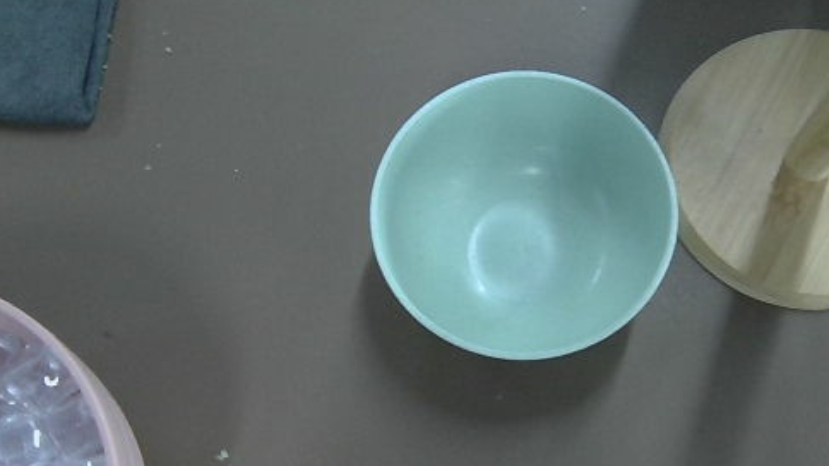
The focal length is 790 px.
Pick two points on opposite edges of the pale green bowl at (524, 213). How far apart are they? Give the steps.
True size ≈ 13.4 cm
Opposite edges: (370, 215), (677, 215)
Size in pixels = 677 − 370 = 307 px
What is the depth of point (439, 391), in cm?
38.6
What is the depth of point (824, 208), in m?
0.394
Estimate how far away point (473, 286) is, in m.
0.384
